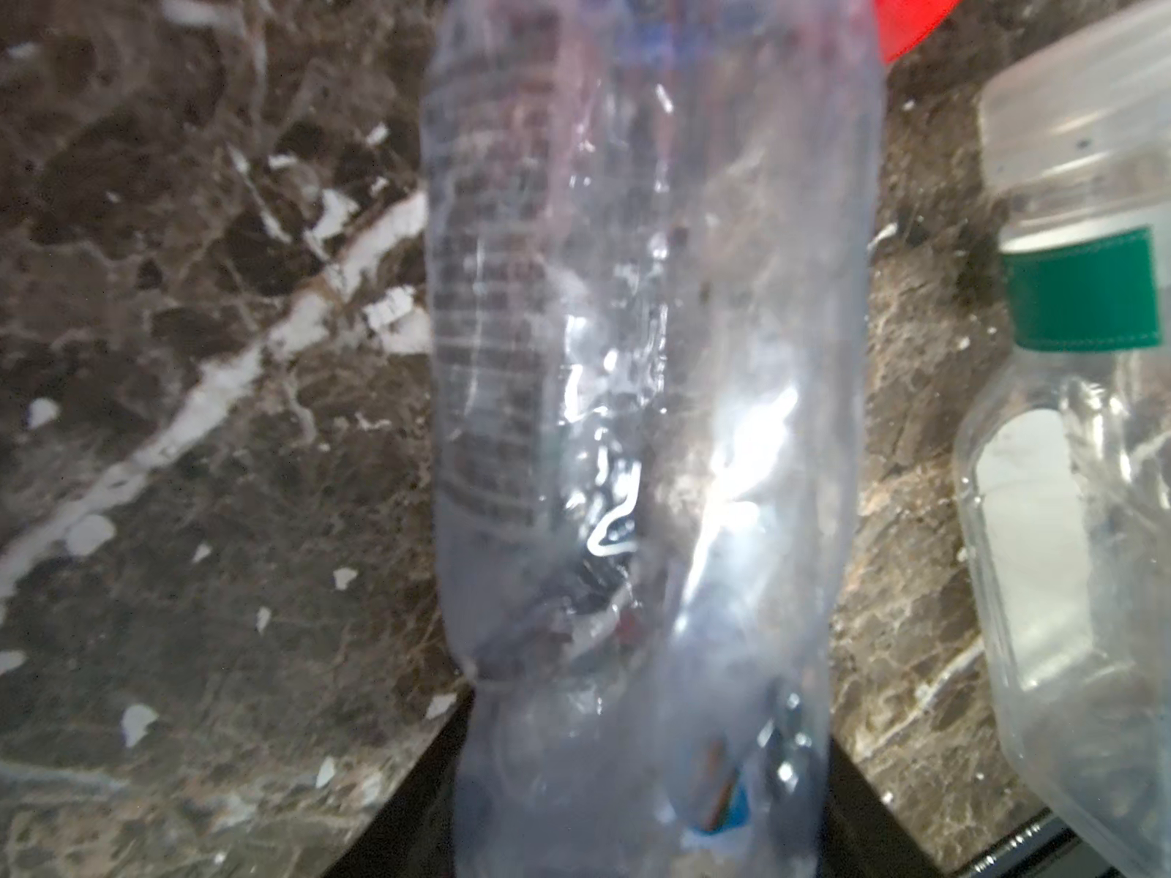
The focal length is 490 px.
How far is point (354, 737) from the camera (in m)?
0.103
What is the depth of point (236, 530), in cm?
9.1
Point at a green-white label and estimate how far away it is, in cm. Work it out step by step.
Position in the image: (1082, 294)
Edge pixels: (1076, 244), (1090, 351)
Apparent size = √((1090 − 1076)² + (351 − 244)²) = 108 px
True size ≈ 1.7 cm
Depth = focal length × true size / apparent size = 490 × 1.7 / 108 = 7.7 cm
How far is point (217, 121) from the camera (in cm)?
8.0
